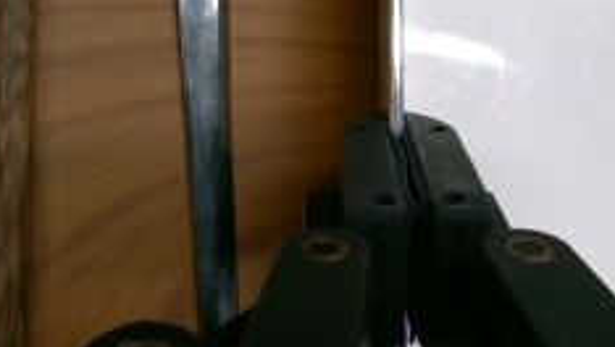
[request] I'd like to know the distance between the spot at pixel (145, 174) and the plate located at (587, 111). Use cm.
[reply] Roughly 11.8 cm in a straight line.
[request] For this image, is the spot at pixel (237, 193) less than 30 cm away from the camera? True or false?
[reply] True
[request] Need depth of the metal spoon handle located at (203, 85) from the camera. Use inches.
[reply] Approximately 4.1 in.
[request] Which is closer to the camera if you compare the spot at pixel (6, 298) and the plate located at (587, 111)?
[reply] Going with the spot at pixel (6, 298).
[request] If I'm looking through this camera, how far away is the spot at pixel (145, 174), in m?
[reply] Close to 0.099 m.
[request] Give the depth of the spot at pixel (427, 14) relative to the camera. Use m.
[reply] I'd say 0.125 m.
